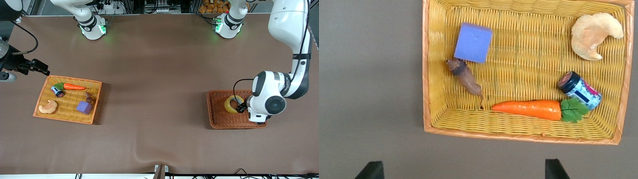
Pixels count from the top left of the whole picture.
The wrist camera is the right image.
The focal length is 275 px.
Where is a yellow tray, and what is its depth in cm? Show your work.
Location: (437, 56)
Endpoints: (422, 59), (630, 73)
Apparent size = sqrt((630 - 422)**2 + (73 - 59)**2) = 208 px
Actual size ~ 39.1 cm
Depth = focal length * actual size / apparent size = 275 * 39.1 / 208 = 51.7 cm
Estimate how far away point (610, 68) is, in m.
0.546
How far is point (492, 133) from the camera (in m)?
0.537
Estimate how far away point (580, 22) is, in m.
0.524
